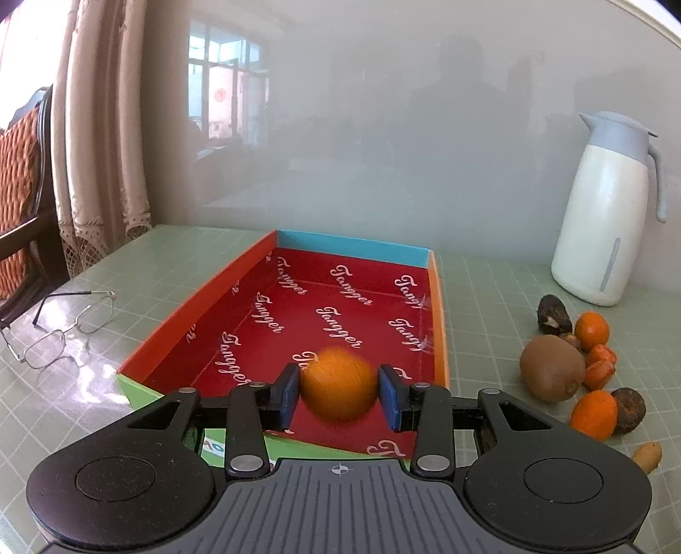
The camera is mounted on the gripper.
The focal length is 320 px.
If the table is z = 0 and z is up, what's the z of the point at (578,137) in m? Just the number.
0.234

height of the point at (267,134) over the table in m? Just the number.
0.160

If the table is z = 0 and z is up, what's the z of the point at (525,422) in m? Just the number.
0.107

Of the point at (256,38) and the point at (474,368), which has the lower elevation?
point at (474,368)

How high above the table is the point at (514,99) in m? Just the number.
0.263

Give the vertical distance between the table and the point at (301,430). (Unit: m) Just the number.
0.000

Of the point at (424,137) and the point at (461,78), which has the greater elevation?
point at (461,78)

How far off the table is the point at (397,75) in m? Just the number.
0.268

